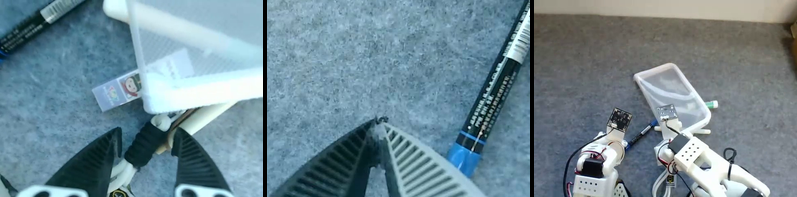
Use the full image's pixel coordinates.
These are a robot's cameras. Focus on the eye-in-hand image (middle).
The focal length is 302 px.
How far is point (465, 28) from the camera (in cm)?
14.2
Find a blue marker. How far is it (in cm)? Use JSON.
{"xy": [508, 65], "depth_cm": 13.2}
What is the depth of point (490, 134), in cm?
13.4
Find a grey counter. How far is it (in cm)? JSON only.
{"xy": [274, 1], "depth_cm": 15.9}
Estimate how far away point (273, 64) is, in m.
0.15
